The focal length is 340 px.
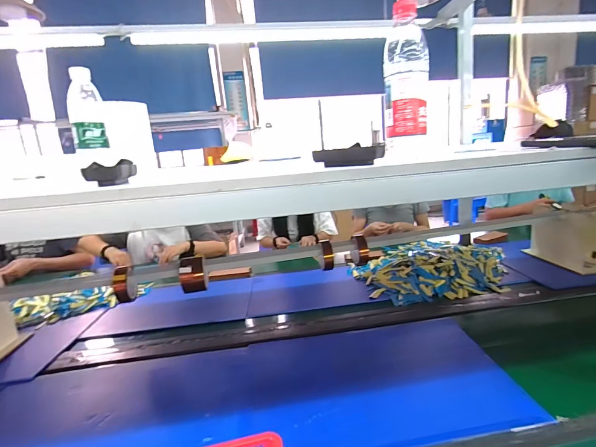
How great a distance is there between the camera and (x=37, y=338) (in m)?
1.071

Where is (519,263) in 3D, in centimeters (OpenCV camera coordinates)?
(89.5, 16.3, 129.2)

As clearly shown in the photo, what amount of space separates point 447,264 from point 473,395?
61.9cm

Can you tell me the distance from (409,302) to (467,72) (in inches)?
38.17

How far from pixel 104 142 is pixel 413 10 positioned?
65.8 centimetres

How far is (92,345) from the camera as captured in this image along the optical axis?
3.332 ft

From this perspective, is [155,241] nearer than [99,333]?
No

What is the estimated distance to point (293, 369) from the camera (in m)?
0.856

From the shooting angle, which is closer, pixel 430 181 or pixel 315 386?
pixel 430 181

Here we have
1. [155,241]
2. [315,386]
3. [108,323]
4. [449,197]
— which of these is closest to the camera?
[449,197]

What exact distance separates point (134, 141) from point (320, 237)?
3.699ft

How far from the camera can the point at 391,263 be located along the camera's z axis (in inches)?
51.37

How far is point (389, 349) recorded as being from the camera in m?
0.857

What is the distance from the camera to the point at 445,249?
1.329m

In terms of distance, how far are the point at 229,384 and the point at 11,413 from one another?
44.8 centimetres

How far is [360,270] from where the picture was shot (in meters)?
1.331

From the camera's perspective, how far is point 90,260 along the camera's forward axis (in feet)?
6.269

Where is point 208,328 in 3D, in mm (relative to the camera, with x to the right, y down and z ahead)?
(-261, 312, 1035)

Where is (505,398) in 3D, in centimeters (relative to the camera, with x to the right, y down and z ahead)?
(40.5, 34.2, 62.7)

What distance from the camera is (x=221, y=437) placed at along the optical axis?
63.2 centimetres

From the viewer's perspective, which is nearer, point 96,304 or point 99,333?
point 99,333

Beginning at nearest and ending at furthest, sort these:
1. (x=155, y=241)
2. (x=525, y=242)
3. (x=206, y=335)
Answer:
(x=206, y=335), (x=525, y=242), (x=155, y=241)

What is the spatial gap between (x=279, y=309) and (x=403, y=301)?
41.5 centimetres
